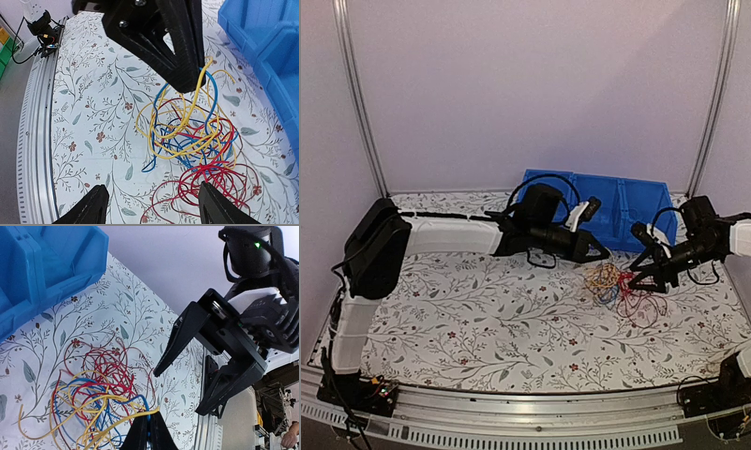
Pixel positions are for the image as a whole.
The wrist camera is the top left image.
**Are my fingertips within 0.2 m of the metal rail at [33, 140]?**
No.

